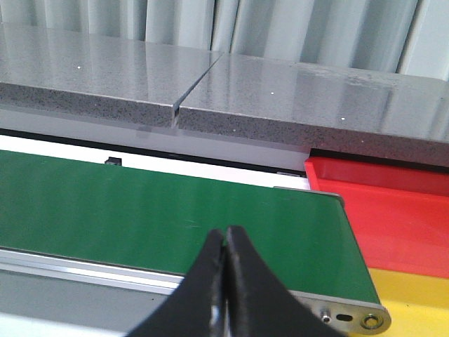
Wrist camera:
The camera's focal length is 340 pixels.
(1) To point the jaws dead-on at the yellow tray located at (x=415, y=300), how much should they move horizontally and vertically in the gripper's own frame? (in meters) Answer in JSON. Count right and up as positive.
Solution: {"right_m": 0.187, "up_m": -0.179}
(2) how far forward must the claw go to be level with the yellow tray located at (x=415, y=300)
(in meters) Answer in JSON.
Solution: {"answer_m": 0.177}
